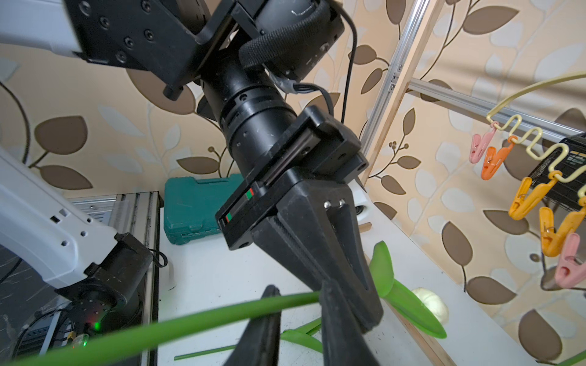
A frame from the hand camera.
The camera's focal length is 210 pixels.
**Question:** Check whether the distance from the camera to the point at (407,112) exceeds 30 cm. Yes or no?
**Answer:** yes

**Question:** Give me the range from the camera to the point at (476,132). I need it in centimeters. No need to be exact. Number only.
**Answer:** 54

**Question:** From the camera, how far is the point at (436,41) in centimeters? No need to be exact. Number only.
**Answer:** 61

